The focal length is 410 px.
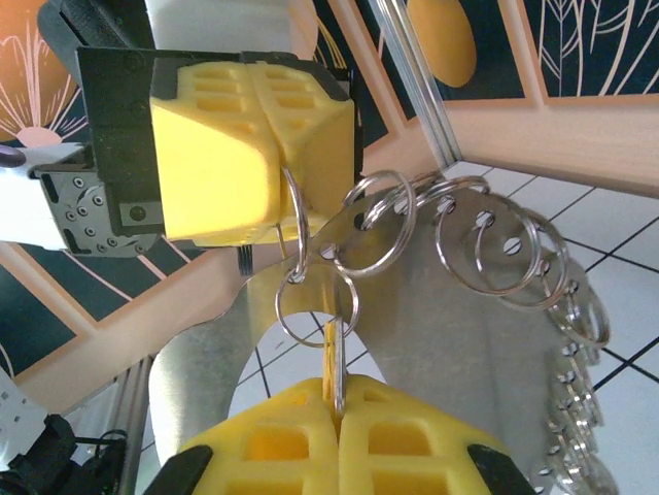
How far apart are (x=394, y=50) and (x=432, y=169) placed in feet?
0.807

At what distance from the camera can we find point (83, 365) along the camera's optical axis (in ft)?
2.489

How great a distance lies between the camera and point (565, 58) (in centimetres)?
48.4

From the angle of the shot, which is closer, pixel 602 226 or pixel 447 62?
pixel 602 226

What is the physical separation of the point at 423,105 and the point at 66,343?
80.1 centimetres

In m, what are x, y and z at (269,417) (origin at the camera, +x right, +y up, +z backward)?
(-0.011, -0.030, -0.073)

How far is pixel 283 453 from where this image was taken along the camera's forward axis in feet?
0.236

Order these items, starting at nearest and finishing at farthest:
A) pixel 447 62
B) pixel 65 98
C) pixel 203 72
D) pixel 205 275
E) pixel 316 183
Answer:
1. pixel 316 183
2. pixel 203 72
3. pixel 65 98
4. pixel 447 62
5. pixel 205 275

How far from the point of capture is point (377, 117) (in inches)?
30.80

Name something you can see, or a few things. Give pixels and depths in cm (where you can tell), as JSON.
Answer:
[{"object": "small ring", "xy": [317, 309]}, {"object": "keyring", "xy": [410, 229]}, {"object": "key", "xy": [335, 366], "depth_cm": 8.0}]

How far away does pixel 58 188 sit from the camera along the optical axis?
22.5cm

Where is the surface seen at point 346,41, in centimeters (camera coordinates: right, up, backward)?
(3.1, 37.4, -72.2)

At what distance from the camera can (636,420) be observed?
293mm

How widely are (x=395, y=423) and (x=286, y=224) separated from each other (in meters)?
0.046

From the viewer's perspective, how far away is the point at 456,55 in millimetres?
659

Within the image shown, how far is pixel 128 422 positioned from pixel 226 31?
2.148 ft

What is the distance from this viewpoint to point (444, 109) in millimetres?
783

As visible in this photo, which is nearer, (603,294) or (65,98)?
(603,294)
